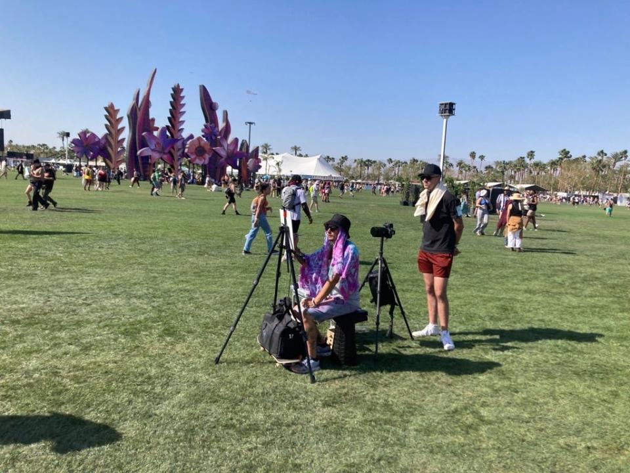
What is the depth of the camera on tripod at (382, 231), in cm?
478.9
